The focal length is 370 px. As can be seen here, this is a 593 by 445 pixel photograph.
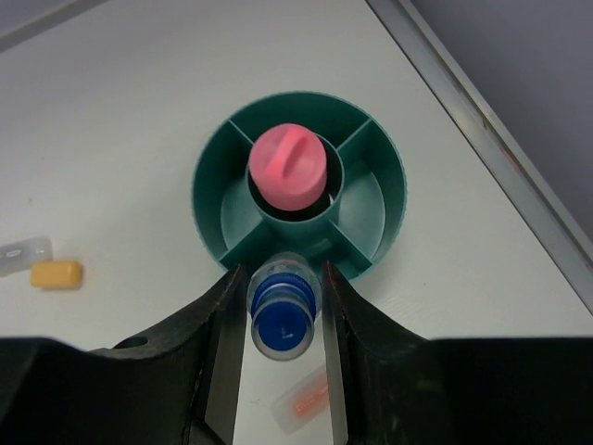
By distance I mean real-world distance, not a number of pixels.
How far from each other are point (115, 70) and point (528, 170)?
0.437 meters

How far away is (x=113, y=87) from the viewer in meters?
0.386

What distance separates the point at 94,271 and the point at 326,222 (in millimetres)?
237

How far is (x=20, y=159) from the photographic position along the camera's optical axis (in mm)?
372

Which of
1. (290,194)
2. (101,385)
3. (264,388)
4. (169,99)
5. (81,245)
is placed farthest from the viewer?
(169,99)

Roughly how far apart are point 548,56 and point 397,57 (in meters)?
0.133

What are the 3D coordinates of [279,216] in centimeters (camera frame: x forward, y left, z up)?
(22.2, 1.2, 0.5)

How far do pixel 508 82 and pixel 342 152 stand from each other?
0.717ft

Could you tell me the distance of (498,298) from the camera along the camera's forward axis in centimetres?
31.7

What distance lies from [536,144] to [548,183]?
0.136 feet

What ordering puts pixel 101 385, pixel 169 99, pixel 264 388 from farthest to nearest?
pixel 169 99, pixel 264 388, pixel 101 385

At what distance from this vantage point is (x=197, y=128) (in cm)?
36.9

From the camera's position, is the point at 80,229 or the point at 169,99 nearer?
the point at 80,229

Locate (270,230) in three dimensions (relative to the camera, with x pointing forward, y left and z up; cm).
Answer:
(25.5, 2.0, -0.4)

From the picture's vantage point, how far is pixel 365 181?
12.59 inches

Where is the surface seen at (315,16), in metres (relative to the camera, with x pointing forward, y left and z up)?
(0.393, -0.018, 0.226)

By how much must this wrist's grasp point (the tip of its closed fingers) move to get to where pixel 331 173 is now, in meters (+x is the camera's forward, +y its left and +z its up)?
(0.077, -0.025, 0.051)

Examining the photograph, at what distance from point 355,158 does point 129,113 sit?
0.243 meters

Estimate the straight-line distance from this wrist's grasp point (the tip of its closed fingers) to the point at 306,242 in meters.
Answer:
0.126

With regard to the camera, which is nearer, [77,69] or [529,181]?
[529,181]

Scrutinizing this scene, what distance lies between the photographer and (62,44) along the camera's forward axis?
40.2 centimetres

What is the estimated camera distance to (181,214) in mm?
349

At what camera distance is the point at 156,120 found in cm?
37.4

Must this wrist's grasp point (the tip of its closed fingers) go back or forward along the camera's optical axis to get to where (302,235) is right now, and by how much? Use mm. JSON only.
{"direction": "forward", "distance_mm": 100}

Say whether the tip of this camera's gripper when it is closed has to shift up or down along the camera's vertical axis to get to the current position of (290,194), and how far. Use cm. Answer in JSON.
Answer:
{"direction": "up", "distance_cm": 3.6}

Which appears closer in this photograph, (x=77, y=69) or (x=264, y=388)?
(x=264, y=388)

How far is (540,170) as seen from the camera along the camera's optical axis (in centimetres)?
36.9
